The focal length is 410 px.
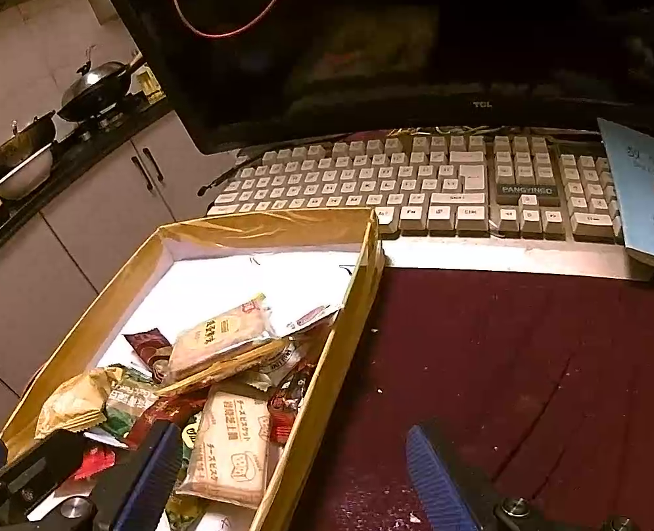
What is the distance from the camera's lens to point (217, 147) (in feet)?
1.656

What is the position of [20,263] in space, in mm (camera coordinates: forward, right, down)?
(812, -771, -31)

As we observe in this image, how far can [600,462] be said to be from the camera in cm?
15.5

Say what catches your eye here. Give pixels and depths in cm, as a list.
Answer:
- dark monitor (413, 0): 30.4 cm
- dark red cloth (578, 395): 19.0 cm
- pale biscuit packet (233, 447): 18.5 cm
- keyboard (413, 188): 34.7 cm

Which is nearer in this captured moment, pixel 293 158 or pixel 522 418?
pixel 522 418

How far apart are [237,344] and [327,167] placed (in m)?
0.236

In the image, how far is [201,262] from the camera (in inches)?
15.37

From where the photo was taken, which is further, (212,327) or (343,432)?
(212,327)

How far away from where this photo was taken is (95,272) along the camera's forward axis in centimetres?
102.9

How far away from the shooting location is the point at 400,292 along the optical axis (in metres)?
0.293

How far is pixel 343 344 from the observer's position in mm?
227

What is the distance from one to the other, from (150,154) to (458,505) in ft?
4.393

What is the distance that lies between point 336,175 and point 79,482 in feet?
1.139

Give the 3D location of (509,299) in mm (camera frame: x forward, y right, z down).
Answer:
(261, 127, 20)

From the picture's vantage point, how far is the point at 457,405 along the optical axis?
209mm

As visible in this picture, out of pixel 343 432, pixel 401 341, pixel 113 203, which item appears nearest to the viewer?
pixel 343 432

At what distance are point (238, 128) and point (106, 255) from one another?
2.657ft

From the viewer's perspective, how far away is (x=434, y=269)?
0.992 ft
